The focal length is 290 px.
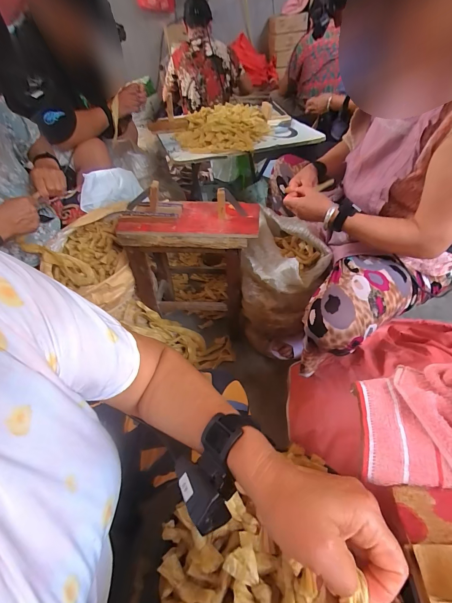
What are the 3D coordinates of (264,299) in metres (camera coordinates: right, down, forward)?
(0.109, -0.007, 0.806)

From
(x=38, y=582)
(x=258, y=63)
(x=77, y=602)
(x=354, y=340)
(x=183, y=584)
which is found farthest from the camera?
(x=258, y=63)

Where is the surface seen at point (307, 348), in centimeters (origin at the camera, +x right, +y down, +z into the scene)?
(17.8, 10.3, 62.1)

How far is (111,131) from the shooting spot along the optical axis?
1004 mm

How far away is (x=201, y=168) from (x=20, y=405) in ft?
5.038

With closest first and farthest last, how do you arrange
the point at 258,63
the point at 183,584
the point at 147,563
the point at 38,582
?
the point at 38,582, the point at 183,584, the point at 147,563, the point at 258,63

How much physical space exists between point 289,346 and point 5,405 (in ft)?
2.585

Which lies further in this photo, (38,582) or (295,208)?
(295,208)

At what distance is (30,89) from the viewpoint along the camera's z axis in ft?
1.662

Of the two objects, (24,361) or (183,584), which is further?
(183,584)

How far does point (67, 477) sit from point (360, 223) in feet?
2.131

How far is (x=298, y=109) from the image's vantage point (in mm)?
1508

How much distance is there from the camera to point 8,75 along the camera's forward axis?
1.603ft

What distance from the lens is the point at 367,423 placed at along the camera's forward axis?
1.174ft

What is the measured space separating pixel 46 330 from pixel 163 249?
0.533 meters

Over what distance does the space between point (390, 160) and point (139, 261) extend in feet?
2.119

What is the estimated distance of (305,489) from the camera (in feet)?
0.687

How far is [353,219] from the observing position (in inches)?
24.45

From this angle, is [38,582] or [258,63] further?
[258,63]

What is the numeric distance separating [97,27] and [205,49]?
52.2 cm

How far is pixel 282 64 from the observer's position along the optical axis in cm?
211.7

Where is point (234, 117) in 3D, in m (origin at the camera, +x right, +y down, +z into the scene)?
(0.034, -0.698, 1.083)

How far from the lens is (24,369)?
213 millimetres
